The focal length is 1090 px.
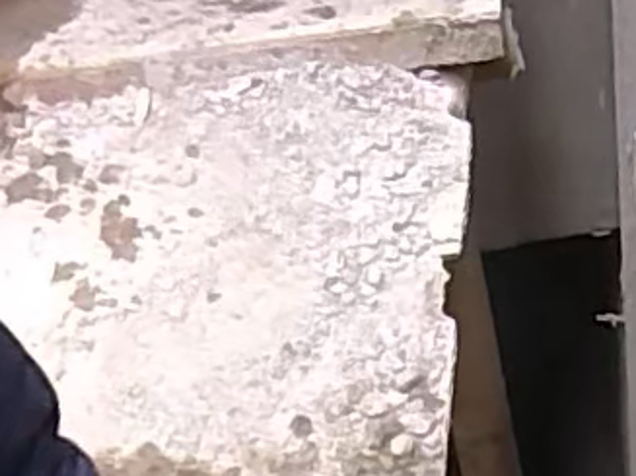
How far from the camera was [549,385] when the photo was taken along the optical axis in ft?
7.583

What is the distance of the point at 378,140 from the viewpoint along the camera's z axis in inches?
34.70

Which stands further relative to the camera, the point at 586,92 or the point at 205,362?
the point at 586,92

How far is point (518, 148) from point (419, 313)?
1325 mm

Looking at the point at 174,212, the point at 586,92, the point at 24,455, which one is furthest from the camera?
the point at 586,92

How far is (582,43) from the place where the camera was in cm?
178.1

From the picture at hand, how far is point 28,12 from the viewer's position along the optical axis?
1.053m

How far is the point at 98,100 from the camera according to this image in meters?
0.991

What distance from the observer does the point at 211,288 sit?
79.7 cm

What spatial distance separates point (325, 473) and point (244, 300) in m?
0.164

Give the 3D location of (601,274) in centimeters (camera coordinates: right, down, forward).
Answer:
(56.1, 7.5, 212.3)

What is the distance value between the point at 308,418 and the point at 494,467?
1054mm

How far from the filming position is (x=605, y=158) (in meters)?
1.923

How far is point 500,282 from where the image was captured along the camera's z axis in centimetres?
220.8

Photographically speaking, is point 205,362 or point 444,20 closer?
point 205,362

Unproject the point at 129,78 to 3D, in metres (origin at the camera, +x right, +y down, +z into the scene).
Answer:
(-0.161, -0.141, 0.980)

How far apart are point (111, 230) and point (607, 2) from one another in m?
1.094

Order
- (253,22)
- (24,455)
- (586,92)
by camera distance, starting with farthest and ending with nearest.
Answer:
(586,92) → (253,22) → (24,455)

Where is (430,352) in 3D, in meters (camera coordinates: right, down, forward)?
(0.073, 0.072, 0.702)

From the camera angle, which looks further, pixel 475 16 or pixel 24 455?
pixel 475 16

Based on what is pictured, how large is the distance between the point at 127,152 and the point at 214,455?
0.343 metres

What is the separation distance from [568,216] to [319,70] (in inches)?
47.85

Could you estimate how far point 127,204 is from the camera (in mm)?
892
